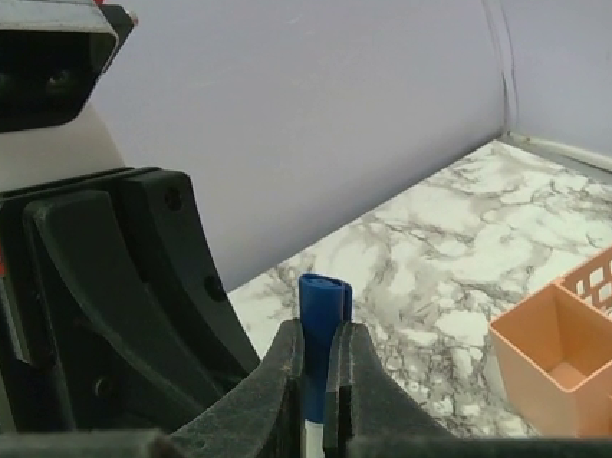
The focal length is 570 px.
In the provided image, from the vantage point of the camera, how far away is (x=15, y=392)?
17.6cm

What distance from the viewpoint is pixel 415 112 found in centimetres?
76.3

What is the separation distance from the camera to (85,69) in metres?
0.17

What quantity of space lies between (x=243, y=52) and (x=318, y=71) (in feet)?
0.31

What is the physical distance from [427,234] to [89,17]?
1.800 ft

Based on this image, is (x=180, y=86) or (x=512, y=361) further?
(x=180, y=86)

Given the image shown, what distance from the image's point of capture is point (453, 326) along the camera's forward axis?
0.53 meters

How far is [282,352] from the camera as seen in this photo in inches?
4.58

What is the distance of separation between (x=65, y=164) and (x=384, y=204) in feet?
1.97

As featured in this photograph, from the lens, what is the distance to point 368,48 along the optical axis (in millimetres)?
706

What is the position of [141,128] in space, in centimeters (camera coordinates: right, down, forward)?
(-18.0, -11.0, 64.6)

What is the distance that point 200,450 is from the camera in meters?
0.07

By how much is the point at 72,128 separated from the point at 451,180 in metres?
0.62

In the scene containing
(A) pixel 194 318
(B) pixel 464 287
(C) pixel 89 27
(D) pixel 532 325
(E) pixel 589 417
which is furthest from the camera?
(B) pixel 464 287

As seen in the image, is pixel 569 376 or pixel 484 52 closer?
pixel 569 376

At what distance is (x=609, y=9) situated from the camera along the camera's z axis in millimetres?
561

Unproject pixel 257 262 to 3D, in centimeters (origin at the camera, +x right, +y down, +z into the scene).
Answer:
(-6.3, 4.5, 76.0)

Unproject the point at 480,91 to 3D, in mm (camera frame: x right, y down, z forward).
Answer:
(245, -193, 787)

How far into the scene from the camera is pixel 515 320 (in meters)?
0.40

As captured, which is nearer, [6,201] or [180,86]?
[6,201]

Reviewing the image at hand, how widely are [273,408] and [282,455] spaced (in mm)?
24

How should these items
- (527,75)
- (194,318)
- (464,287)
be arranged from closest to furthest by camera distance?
(194,318)
(464,287)
(527,75)

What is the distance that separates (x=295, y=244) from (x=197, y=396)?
608 mm
